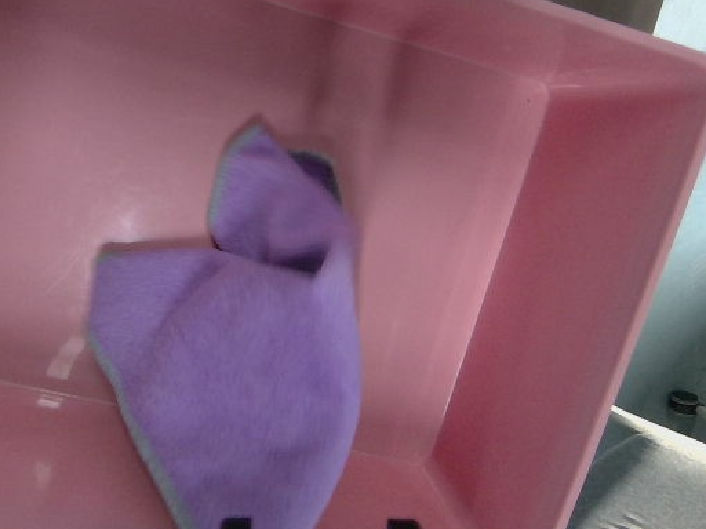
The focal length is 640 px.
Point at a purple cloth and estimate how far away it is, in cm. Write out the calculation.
Location: (240, 389)
Edges: (88, 337), (357, 327)
Span in the image = √((357 - 88)² + (337 - 327)²) = 269 px
True span ≈ 13.6 cm
Depth = focal length × true span / span in the image = 640 × 13.6 / 269 = 32.4 cm
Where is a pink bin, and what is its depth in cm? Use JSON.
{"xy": [597, 223], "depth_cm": 28.0}
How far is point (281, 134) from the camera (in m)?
0.317
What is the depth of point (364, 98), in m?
0.319
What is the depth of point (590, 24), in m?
0.224
